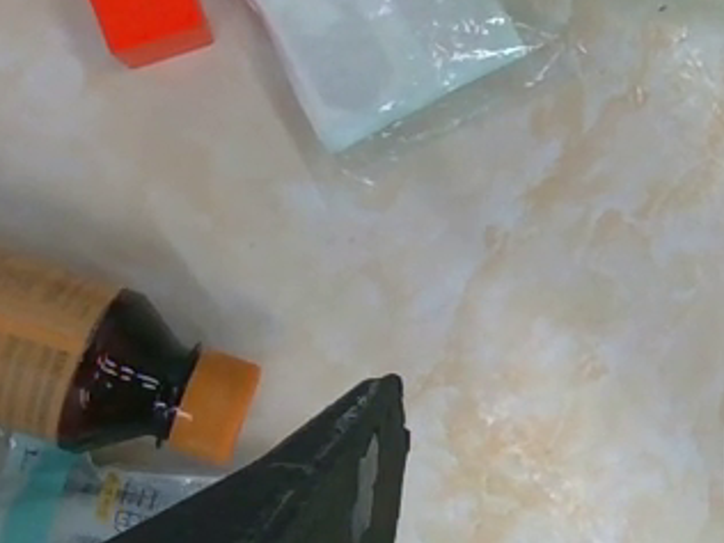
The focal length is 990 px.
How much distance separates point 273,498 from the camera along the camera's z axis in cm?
10.1

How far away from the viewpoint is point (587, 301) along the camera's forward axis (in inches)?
11.94

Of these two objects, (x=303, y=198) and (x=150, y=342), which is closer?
(x=150, y=342)

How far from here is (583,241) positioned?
303 millimetres

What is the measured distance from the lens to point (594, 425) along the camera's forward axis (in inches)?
12.00

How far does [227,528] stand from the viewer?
0.308 ft

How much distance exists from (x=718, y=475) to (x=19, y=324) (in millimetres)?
208

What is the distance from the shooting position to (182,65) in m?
0.30

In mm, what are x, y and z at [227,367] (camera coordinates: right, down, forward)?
(-34, 26, 274)

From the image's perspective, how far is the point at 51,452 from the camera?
29.1 cm

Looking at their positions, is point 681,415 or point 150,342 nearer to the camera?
point 150,342

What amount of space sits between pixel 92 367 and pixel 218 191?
0.07 metres

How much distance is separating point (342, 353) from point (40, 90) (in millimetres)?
112

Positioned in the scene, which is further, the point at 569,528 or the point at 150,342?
the point at 569,528

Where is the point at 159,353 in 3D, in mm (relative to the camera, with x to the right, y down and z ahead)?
(-51, 21, 270)

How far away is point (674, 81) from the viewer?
0.30 m

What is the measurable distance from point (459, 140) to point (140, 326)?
10.6 cm

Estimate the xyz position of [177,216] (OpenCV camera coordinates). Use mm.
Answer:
(-51, -16, 302)

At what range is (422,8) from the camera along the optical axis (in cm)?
28.9

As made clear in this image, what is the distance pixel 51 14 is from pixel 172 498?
13.9 cm

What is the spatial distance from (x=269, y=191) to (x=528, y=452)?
0.11 metres
